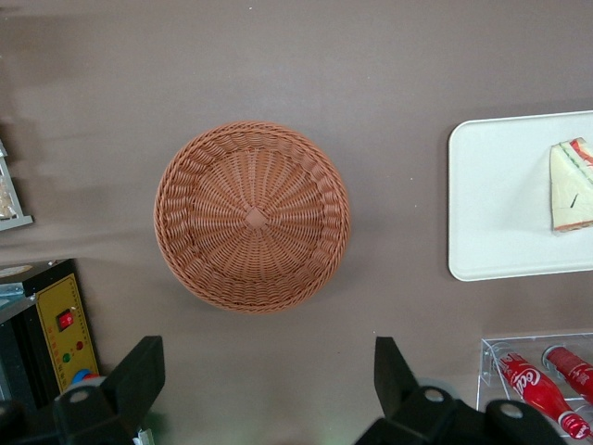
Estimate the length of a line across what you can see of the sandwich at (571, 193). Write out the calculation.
Real size ≈ 14.2 cm
Edge pixels: (571, 141), (571, 230)
Size in pixels = 230 − 141 = 89 px
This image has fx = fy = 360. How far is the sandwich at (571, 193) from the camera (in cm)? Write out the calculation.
Distance from the camera = focal length × real size / size in pixels = 360 × 14.2 / 89 = 57.4 cm
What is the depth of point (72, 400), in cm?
10.1
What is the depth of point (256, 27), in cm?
53.3
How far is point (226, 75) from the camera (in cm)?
54.6
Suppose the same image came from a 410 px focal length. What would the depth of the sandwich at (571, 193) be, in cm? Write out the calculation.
Distance from the camera = focal length × real size / size in pixels = 410 × 14.2 / 89 = 65.4 cm
